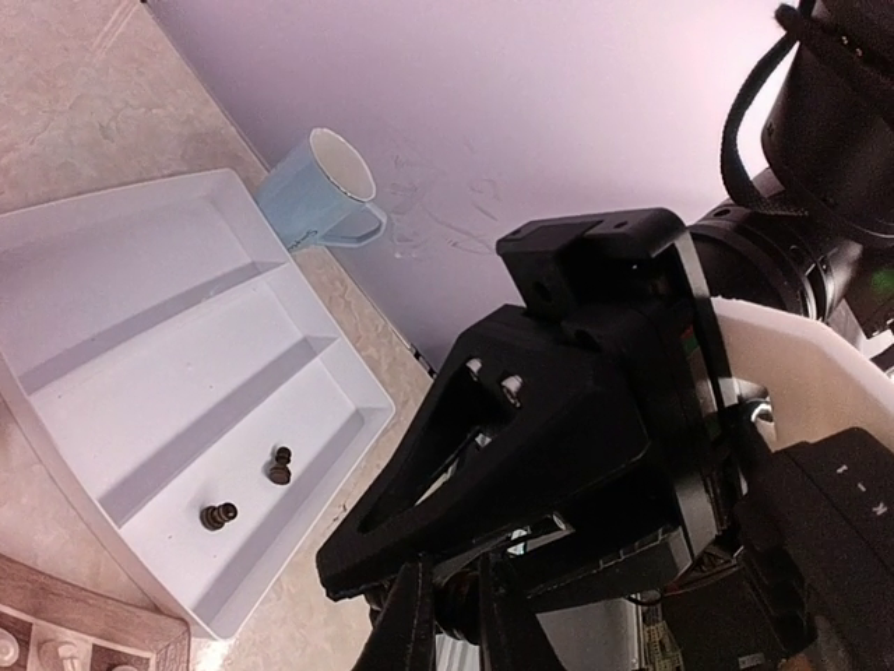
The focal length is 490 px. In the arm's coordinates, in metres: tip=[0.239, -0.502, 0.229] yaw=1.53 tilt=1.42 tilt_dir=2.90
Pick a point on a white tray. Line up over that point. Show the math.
White tray: at (172, 350)
Going straight down, the gripper lands at: (454, 580)
Error right in the image ~ -0.038 m
Error up in the image ~ 0.190 m
Image right, in the arm's axes = (cos(yaw), sin(yaw)) = (cos(1.53), sin(1.53)) = (0.041, 0.999)
Image up, in the arm's axes = (-sin(yaw), cos(yaw)) = (-0.999, 0.041)
Move = error right * image right + error up * image up = -0.038 * (0.041, 0.999) + 0.190 * (-0.999, 0.041) = (-0.191, -0.030) m
New position = tip + move = (0.239, -0.502) + (-0.191, -0.030) = (0.048, -0.532) m
Distance to move = sqrt((-0.191)**2 + (-0.030)**2) = 0.193 m
Lined up already (within 0.02 m)? 0.193 >= 0.02, so no
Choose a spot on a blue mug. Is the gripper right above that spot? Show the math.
Blue mug: at (321, 185)
Going straight down, the gripper lands at: (454, 580)
Error right in the image ~ -0.023 m
Error up in the image ~ 0.329 m
Image right, in the arm's axes = (cos(yaw), sin(yaw)) = (cos(1.53), sin(1.53)) = (0.041, 0.999)
Image up, in the arm's axes = (-sin(yaw), cos(yaw)) = (-0.999, 0.041)
Move = error right * image right + error up * image up = -0.023 * (0.041, 0.999) + 0.329 * (-0.999, 0.041) = (-0.330, -0.009) m
New position = tip + move = (0.239, -0.502) + (-0.330, -0.009) = (-0.091, -0.511) m
Distance to move = sqrt((-0.330)**2 + (-0.009)**2) = 0.330 m
Lined up (within 0.02 m)? 0.330 >= 0.02, so no
